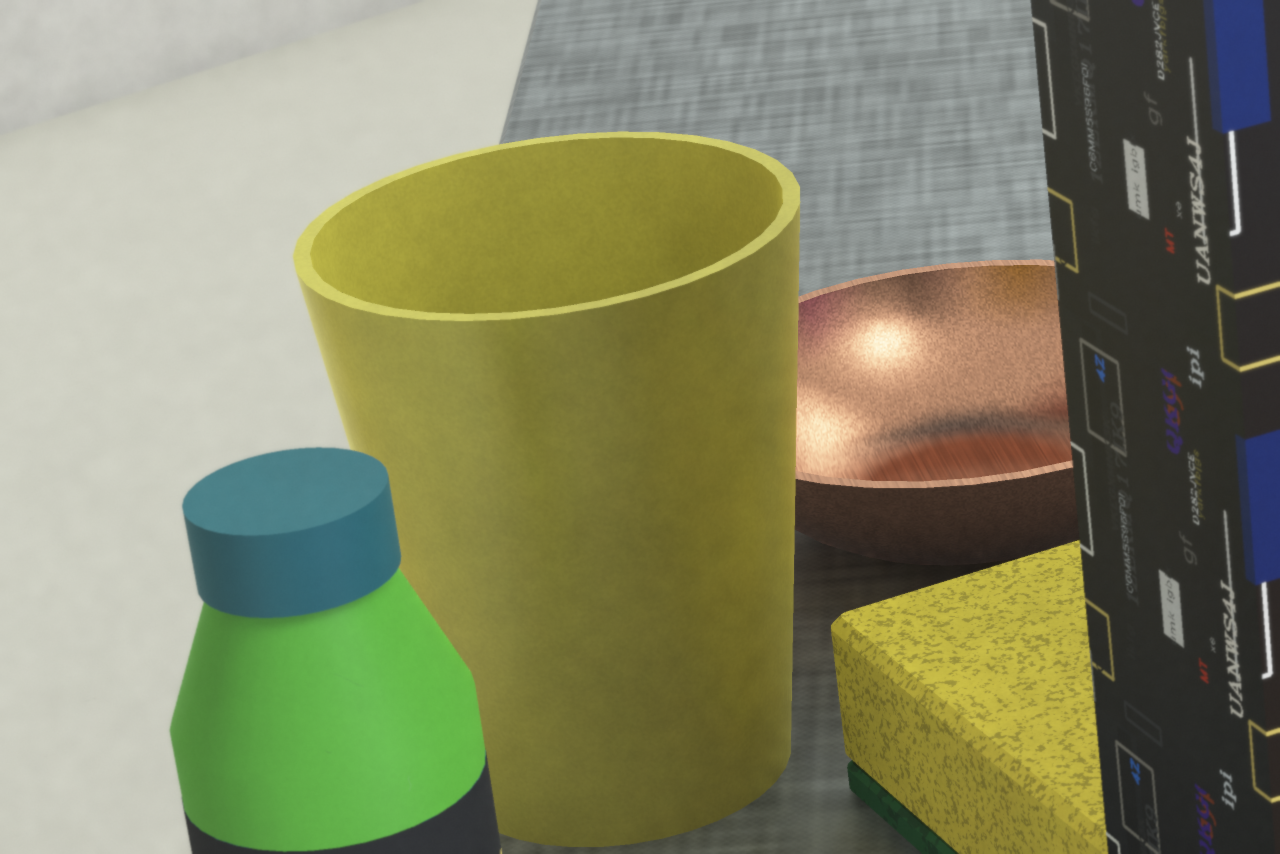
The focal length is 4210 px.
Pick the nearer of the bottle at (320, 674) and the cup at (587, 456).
The bottle.

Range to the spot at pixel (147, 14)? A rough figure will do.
Around 3947 mm.

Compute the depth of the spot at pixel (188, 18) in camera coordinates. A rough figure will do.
Around 3973 mm.

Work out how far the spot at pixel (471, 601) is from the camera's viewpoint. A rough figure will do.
Around 717 mm.

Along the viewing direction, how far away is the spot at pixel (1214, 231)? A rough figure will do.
Around 546 mm.

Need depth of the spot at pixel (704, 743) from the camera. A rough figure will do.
Around 731 mm.

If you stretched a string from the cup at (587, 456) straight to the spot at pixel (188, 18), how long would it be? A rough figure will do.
Around 3326 mm.

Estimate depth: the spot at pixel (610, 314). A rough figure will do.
Around 685 mm.

